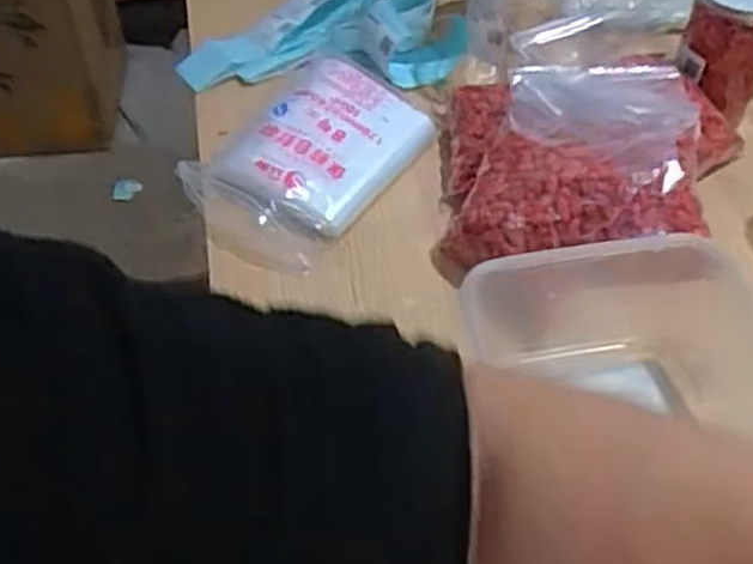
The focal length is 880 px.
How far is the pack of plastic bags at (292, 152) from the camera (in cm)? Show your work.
Endpoints: (383, 80), (221, 248)
Real size ≈ 24.8 cm
Apparent size = √((383 - 221)² + (248 - 80)²) = 233 px
Distance from the camera = focal length · real size / apparent size = 880 · 24.8 / 233 = 93.7 cm
